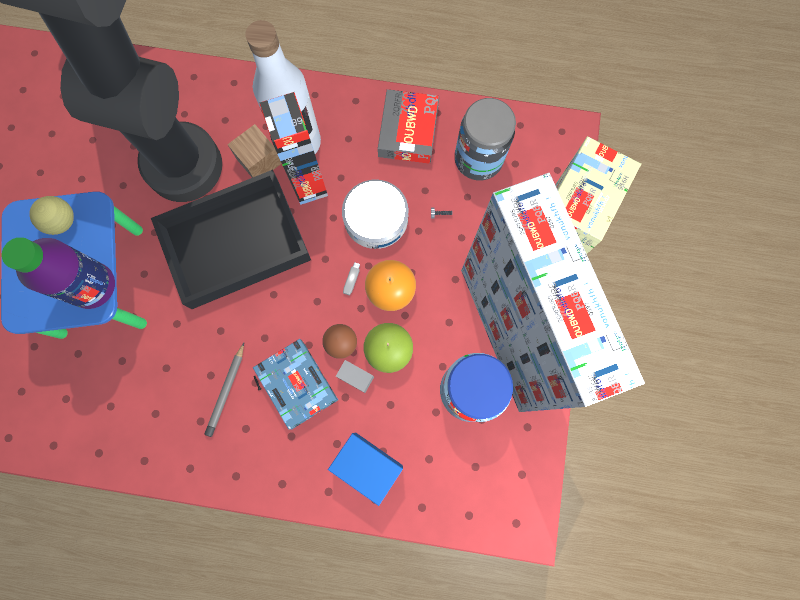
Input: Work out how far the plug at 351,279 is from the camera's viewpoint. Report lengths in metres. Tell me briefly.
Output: 0.774 meters from the camera.
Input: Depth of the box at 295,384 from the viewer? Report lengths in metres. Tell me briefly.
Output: Its depth is about 0.728 meters.
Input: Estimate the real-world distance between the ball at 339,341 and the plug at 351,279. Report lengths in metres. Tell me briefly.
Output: That's roughly 0.092 meters.
